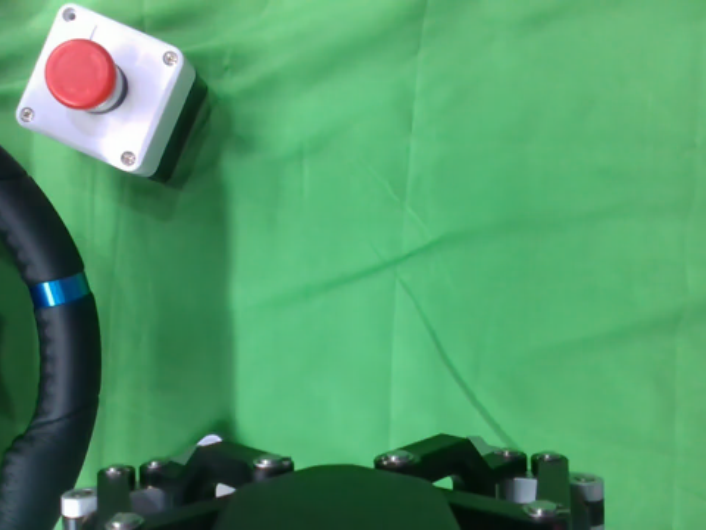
Work out how far point (586,37) is from the camera's viewpoint. Round it. Tell me briefly.
Answer: Depth: 0.43 m.
Work out how far point (52,405) is from the camera's viewpoint. Round it. Tell me briefly.
Answer: Depth: 0.34 m.
Work out how far point (399,321) is from the camera's viewpoint. Round it. Tell me briefly.
Answer: Depth: 0.43 m.
